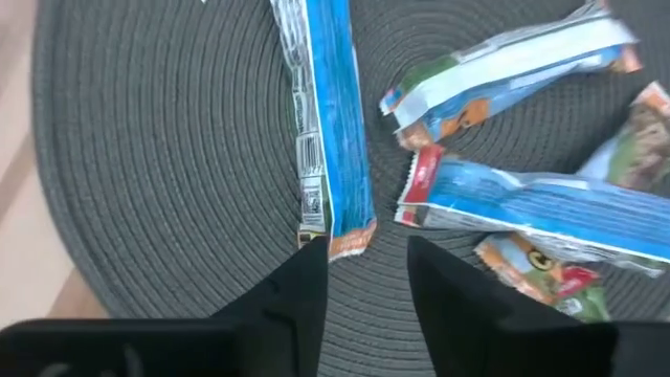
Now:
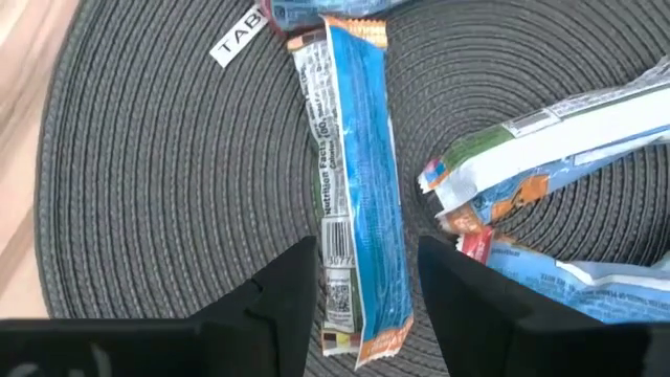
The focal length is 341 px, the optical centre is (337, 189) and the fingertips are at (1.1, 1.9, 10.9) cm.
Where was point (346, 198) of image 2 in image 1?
[316, 117]
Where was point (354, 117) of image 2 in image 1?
[322, 45]
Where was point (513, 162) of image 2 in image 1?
[458, 84]
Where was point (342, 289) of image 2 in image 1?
[314, 194]
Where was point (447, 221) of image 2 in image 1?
[404, 138]
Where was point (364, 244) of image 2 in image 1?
[333, 156]
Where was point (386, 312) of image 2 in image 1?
[352, 212]
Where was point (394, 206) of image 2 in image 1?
[357, 123]
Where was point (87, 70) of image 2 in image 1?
[72, 1]
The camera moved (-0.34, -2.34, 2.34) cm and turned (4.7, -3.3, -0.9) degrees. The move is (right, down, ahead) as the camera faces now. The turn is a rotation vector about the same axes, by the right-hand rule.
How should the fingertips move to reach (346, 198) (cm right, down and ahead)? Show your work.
Match in image 1: (316, 117)
Lens distortion: small
Without the rotation = (316, 117) rotated by (-4.7, 3.3, 0.9) degrees = (337, 146)
Disparity in y = 146 − 198 = -52 px
Pixels from centre = 146 − 189 = -43 px
Depth = (focal length × move down − pixels from centre × move ahead) ÷ disparity = (341 × (-2.34) − (-43) × 2.34) ÷ (-52) = (-797.94 − (-100.62)) ÷ (-52) = -697.32 ÷ (-52) = 13.4 cm
Right of the camera = (x − centre x) × depth ÷ focal length = (346 − 337) × 13.4 ÷ 341 = 0.4 cm
Down from the camera = (y − centre y) × depth ÷ focal length = (198 − 189) × 13.4 ÷ 341 = 0.4 cm
From the fingertips = (right, down, depth) − fingertips = (0.4, 0.4, 13.4) − (1.1, 1.9, 10.9) = (-0.7, -1.5, 2.5) cm
Would closing now pinch that exact spot? no
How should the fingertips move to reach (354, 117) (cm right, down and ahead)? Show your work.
Match in image 1: (322, 45)
Lens distortion: small
Without the rotation = (322, 45) rotated by (-4.7, 3.3, 0.9) degrees = (344, 77)
Disparity in y = 77 − 117 = -40 px
Pixels from centre = 77 − 189 = -112 px
Depth = (focal length × move down − pixels from centre × move ahead) ÷ disparity = (341 × (-2.34) − (-112) × 2.34) ÷ (-40) = (-797.94 − (-262.08)) ÷ (-40) = -535.86 ÷ (-40) = 13.4 cm
Right of the camera = (x − centre x) × depth ÷ focal length = (354 − 337) × 13.4 ÷ 341 = 0.7 cm
Down from the camera = (y − centre y) × depth ÷ focal length = (117 − 189) × 13.4 ÷ 341 = -2.8 cm
From the fingertips = (right, down, depth) − fingertips = (0.7, -2.8, 13.4) − (1.1, 1.9, 10.9) = (-0.4, -4.7, 2.5) cm
Would closing now pinch that exact spot? no
